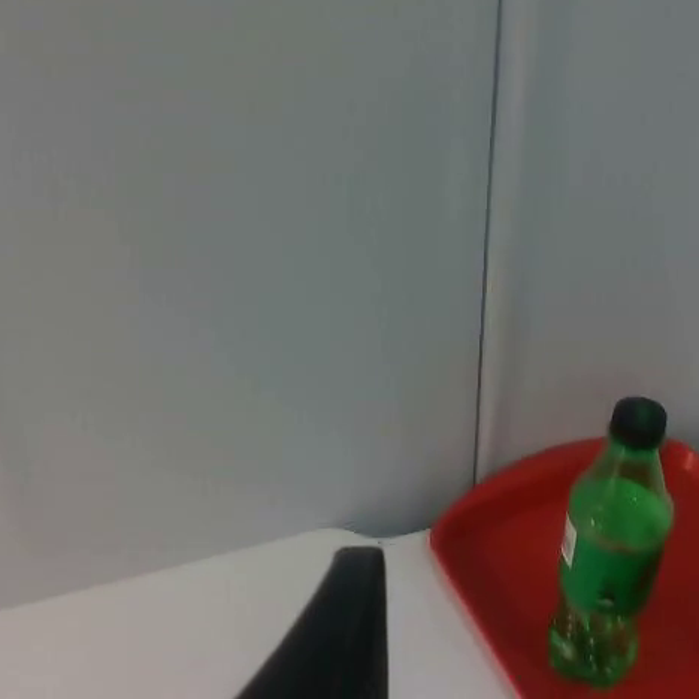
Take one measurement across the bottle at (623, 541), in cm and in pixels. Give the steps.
Real size ≈ 5.6 cm
Edges: (566, 530), (661, 549)
Size in pixels = √((661 - 566)² + (549 - 530)²) = 97 px
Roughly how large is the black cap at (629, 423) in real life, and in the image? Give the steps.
Real size ≈ 3.0 cm
Edges: (610, 423), (665, 423)
Size in pixels = 665 - 610 = 55 px
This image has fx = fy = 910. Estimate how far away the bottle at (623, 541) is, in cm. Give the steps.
Depth = focal length × real size / size in pixels = 910 × 5.6 / 97 = 52.5 cm
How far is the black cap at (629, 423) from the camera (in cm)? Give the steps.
Depth = focal length × real size / size in pixels = 910 × 3.0 / 55 = 49.6 cm
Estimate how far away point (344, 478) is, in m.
0.73
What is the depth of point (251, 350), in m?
0.62
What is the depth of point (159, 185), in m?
0.53
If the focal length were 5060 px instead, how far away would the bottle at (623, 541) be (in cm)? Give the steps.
Depth = focal length × real size / size in pixels = 5060 × 5.6 / 97 = 292.1 cm
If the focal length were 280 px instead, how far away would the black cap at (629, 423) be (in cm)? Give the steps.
Depth = focal length × real size / size in pixels = 280 × 3.0 / 55 = 15.3 cm
